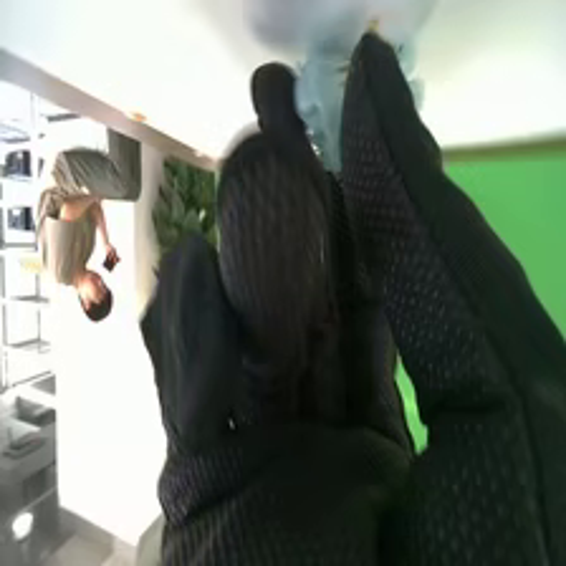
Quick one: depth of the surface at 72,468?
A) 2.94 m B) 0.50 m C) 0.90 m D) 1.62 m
A) 2.94 m

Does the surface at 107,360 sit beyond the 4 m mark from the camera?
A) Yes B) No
B) No

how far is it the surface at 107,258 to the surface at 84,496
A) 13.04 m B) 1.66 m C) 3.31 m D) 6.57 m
B) 1.66 m

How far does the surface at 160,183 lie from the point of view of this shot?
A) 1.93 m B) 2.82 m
B) 2.82 m

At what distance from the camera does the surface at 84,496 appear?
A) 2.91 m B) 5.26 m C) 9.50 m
A) 2.91 m

